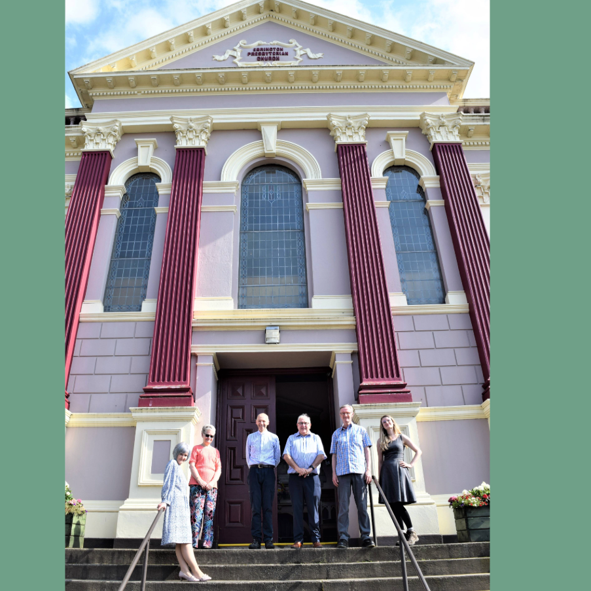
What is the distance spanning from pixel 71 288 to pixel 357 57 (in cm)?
800

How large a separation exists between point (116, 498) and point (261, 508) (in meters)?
2.69

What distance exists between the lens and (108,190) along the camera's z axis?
456 inches

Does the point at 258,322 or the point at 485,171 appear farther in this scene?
the point at 485,171

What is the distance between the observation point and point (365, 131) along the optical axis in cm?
1230

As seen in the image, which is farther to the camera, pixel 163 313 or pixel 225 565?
pixel 163 313

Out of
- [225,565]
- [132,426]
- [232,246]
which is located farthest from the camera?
[232,246]

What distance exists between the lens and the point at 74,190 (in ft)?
37.3

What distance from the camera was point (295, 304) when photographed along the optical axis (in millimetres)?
10811

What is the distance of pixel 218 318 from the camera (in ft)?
33.1

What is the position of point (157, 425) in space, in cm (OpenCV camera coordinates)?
(-218, 206, 905)

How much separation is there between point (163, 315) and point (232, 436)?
2418 mm

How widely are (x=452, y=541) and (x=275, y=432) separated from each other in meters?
3.50

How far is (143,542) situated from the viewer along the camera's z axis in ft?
17.7

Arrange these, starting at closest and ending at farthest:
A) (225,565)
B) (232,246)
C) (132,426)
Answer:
(225,565), (132,426), (232,246)

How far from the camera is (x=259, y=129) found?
12.3 m

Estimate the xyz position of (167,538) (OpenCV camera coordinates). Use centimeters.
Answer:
(-134, 256, 602)

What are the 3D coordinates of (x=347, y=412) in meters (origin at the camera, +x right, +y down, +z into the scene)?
(0.67, 1.50, 7.39)

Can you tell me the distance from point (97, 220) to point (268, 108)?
4.30m

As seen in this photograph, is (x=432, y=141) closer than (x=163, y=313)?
No

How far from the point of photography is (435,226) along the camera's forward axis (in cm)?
1145

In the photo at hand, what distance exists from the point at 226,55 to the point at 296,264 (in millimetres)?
5282

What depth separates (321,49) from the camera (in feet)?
42.9
